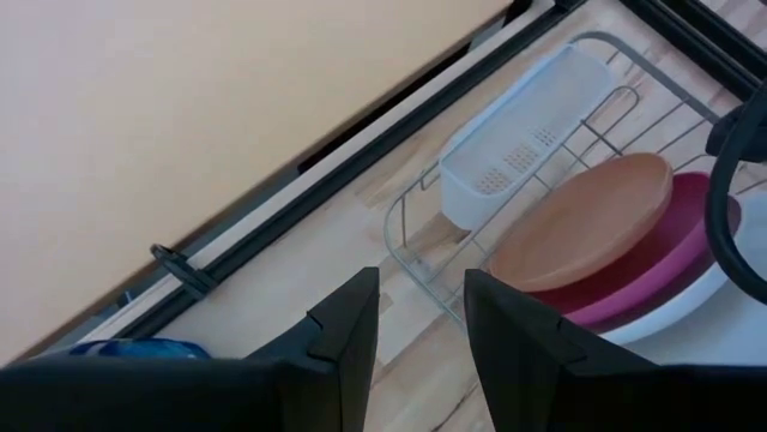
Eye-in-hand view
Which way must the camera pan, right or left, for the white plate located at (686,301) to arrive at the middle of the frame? right
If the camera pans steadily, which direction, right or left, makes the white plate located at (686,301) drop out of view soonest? left
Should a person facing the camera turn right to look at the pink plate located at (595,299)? no
